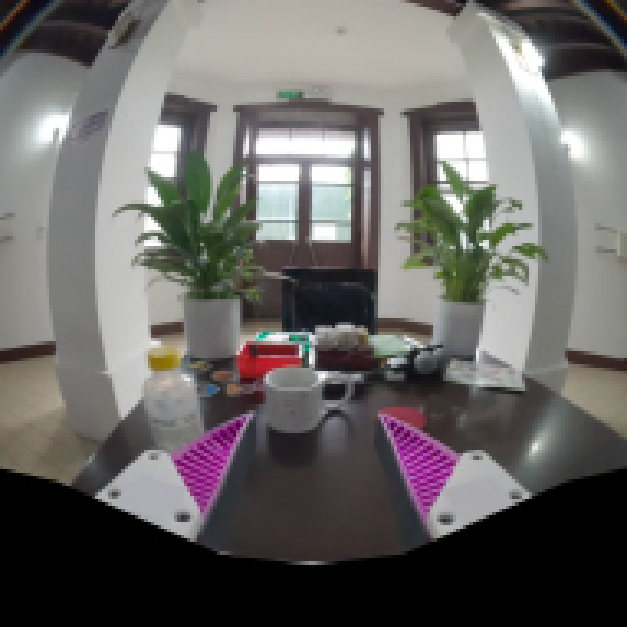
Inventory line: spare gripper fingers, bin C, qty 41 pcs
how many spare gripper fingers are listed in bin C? 41 pcs
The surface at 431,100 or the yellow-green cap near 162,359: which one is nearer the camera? the yellow-green cap near 162,359
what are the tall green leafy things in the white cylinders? They're potted plants.
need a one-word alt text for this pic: Tabletop
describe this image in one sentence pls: A gripper with magenta ribbed fingers reaches over a dark table holding a mug, a bottle and assorted small items, with two potted plants, a black chair and glazed doors behind.
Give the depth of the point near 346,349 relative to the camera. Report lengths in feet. 2.3 ft
